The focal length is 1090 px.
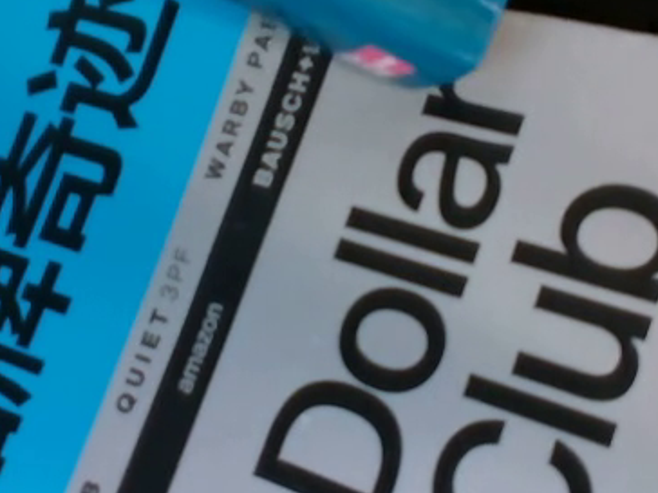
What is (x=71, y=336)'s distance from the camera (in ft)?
0.624

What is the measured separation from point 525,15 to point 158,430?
3.54 inches

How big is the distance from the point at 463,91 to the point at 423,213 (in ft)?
0.069

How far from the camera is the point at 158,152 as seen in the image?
7.59 inches

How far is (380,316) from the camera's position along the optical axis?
0.172 m

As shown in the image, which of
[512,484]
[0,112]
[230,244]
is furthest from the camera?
[0,112]

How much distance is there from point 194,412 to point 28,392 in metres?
0.032

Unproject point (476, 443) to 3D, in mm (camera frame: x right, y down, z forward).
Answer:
(22, 29, 163)

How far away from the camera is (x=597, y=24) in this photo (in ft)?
0.565

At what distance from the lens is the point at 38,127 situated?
0.203m

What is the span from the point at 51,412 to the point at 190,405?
0.026 meters

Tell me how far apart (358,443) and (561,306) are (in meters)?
0.037

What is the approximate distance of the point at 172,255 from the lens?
0.614ft

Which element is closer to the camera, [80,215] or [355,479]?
[355,479]

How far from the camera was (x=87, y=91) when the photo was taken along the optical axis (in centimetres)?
20.1

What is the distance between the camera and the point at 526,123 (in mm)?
171

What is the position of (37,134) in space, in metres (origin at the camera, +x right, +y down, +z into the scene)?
(-0.054, -0.021, 0.202)

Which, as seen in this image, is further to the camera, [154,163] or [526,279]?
[154,163]

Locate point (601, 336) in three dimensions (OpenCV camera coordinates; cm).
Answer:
(4.0, 1.3, 16.0)

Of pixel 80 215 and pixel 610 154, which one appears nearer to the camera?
pixel 610 154

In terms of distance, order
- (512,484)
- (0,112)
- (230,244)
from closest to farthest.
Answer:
(512,484) < (230,244) < (0,112)

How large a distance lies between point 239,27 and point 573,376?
8.4 centimetres

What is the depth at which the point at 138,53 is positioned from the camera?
19.9 cm
